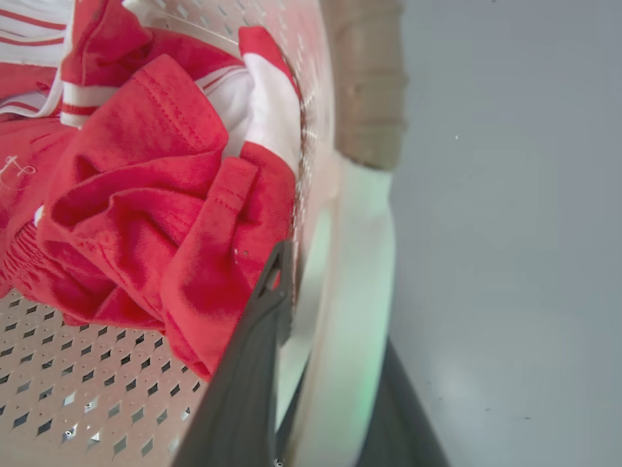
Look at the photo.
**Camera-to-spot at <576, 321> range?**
about 419 mm

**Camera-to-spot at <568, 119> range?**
about 379 mm

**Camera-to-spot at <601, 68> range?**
about 361 mm

